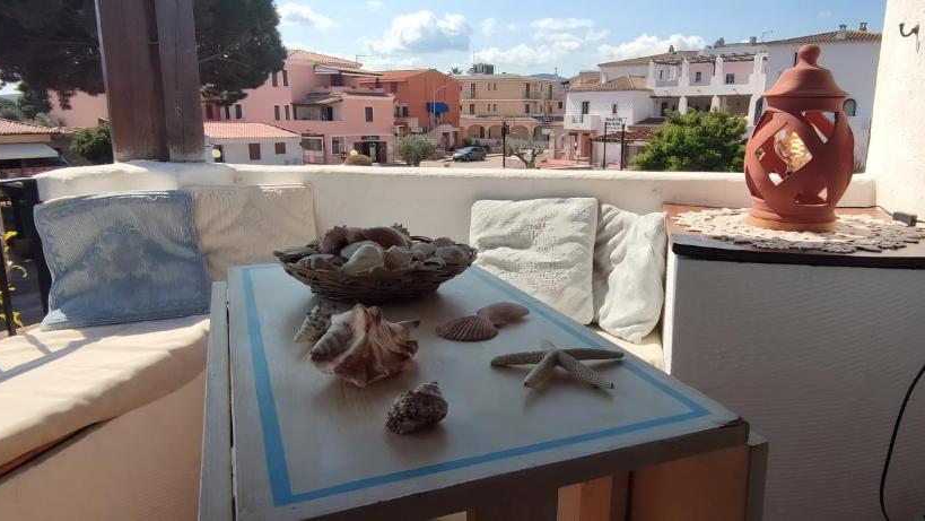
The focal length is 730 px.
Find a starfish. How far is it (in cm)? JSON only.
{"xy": [557, 361], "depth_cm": 80.3}
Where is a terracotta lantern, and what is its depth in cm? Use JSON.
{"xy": [801, 149], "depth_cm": 146.4}
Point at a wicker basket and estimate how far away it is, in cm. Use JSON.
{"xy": [375, 281], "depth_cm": 99.1}
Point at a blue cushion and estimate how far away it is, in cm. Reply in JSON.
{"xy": [121, 258], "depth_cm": 172.7}
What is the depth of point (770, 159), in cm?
147.9
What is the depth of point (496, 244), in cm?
192.5
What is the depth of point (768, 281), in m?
1.264
